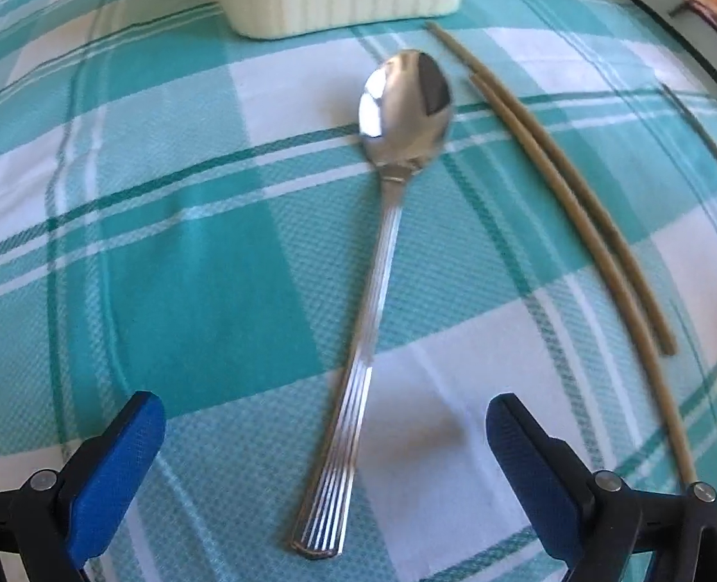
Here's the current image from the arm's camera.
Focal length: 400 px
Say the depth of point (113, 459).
7.4 cm.
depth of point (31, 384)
10.9 cm.
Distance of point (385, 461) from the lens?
11.4 cm.
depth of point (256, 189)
14.9 cm.
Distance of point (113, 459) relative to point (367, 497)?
7.3 cm.
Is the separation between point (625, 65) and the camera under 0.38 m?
Yes.
